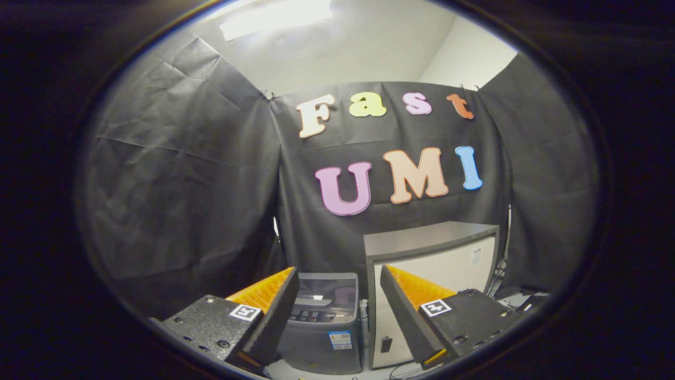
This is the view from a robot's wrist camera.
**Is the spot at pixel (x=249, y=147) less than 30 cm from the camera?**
No.

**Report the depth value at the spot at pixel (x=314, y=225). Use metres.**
0.945 m.

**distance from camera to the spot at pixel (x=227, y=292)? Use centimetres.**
41.0 cm.

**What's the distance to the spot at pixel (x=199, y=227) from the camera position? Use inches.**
15.5 in.

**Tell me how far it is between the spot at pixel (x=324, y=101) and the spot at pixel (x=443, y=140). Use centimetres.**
78.5 cm.

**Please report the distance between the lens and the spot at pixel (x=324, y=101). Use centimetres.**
95.3 cm.

